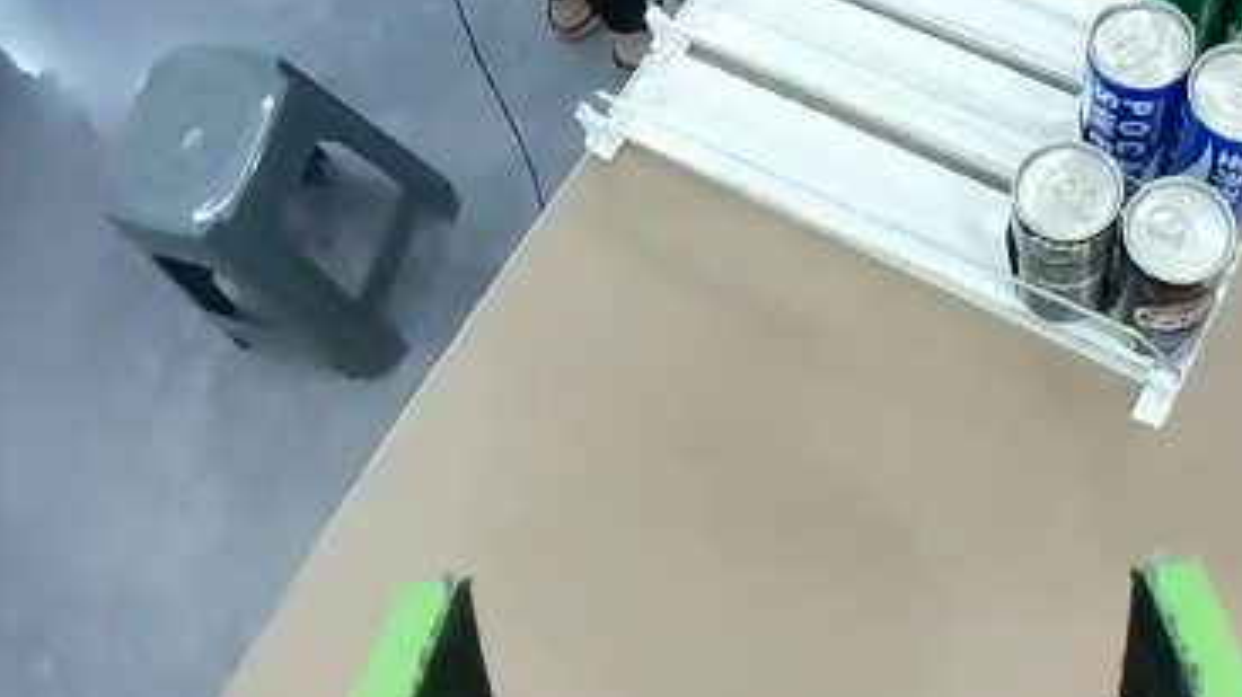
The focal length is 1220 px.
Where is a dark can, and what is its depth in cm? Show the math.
Pixel: (1182, 228)
Edges: (1123, 263), (1228, 268)
Size in pixels = √((1228 − 1123)² + (268 − 263)²) = 105 px
True size ≈ 4.8 cm
Distance from the camera = focal length × true size ÷ size in pixels = 1220 × 4.8 ÷ 105 = 55.8 cm
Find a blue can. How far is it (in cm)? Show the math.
Pixel: (1145, 35)
Edges: (1085, 81), (1181, 99)
Size in pixels = √((1181 − 1085)² + (99 − 81)²) = 98 px
True size ≈ 4.7 cm
Distance from the camera = focal length × true size ÷ size in pixels = 1220 × 4.7 ÷ 98 = 58.5 cm
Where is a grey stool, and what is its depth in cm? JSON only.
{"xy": [228, 126], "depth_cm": 140.1}
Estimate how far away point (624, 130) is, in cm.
73.9
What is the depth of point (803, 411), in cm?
65.7
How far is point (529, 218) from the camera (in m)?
1.767
